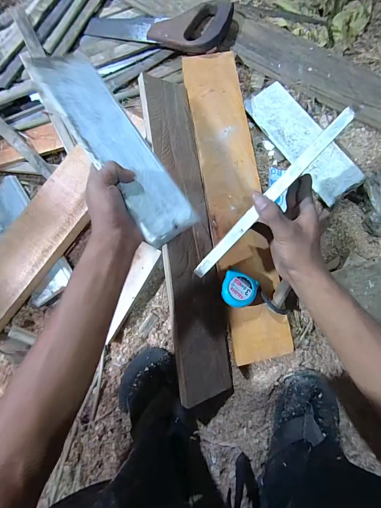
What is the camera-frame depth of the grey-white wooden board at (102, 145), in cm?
32.5
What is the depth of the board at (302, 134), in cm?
50.1
